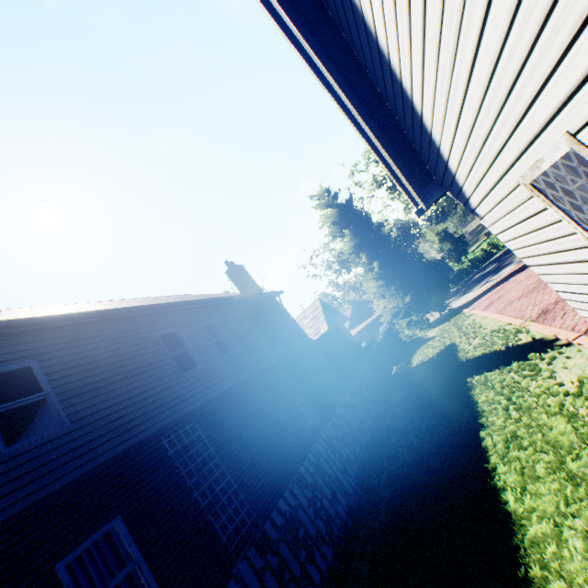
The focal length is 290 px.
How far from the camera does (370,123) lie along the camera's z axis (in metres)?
3.95

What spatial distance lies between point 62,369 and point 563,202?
8661 mm

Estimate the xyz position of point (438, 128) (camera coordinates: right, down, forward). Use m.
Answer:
(1.63, -1.87, 3.32)

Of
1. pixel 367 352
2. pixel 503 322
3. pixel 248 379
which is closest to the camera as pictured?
pixel 503 322

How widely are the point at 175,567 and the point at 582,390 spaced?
714 centimetres

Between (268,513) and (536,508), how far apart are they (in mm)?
6701

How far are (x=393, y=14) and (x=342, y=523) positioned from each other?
651 centimetres

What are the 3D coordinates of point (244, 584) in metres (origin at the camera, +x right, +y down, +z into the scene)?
(-0.54, 3.22, 3.25)

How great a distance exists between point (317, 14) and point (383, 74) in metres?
0.98

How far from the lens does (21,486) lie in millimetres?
4723

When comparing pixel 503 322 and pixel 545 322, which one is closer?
pixel 545 322

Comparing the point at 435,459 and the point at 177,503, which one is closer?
the point at 435,459

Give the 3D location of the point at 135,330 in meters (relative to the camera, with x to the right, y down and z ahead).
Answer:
(-4.56, 1.04, 8.46)

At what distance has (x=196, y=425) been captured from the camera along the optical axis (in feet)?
25.3

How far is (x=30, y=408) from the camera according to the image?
351 inches

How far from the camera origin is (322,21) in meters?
3.34

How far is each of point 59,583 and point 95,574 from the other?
726 mm

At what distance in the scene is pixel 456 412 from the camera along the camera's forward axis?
5.56 m

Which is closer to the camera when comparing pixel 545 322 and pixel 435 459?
pixel 435 459

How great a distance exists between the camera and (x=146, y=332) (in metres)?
8.70

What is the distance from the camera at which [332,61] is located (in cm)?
359

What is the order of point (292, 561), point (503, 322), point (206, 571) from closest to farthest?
point (292, 561), point (206, 571), point (503, 322)

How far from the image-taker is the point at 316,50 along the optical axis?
131 inches
